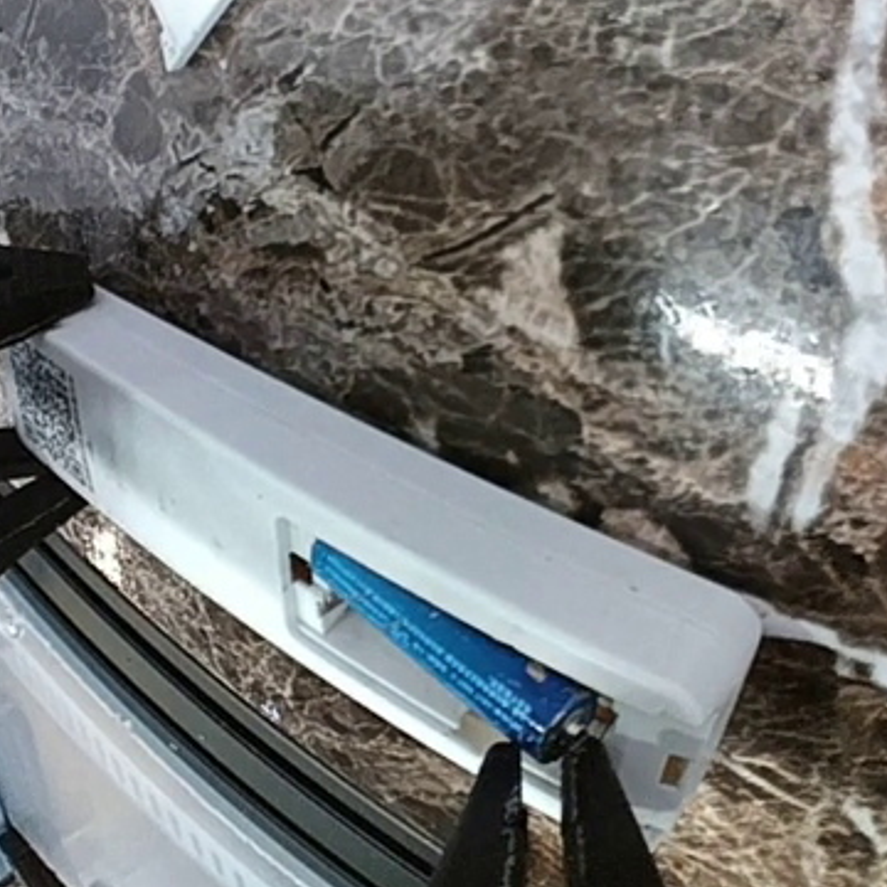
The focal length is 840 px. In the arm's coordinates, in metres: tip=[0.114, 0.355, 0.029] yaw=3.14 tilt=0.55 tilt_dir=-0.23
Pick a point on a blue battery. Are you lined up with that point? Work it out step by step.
Blue battery: pixel (528, 700)
Where the gripper would land: (622, 676)
Gap right in the picture: about -0.001 m
Gap up in the picture: about 0.012 m (measured parallel to the ground, though from here the point appears below the landing spot)
Picture right, in the arm's axes = (cos(yaw), sin(yaw)) = (cos(3.14), sin(3.14)) = (-1.000, 0.002)
Picture up, in the arm's axes = (-sin(yaw), cos(yaw)) = (-0.002, -1.000)
Move = gap right * picture right + gap up * picture up = -0.001 * (-1.000, 0.002) + 0.012 * (-0.002, -1.000) = (0.001, -0.012) m
Goal = tip + move = (0.114, 0.355) + (0.001, -0.012) = (0.115, 0.343) m
Distance to move = sqrt(0.001^2 + (-0.012)^2) = 0.012 m
Lined up (within 0.02 m)? 0.012 < 0.02, so yes
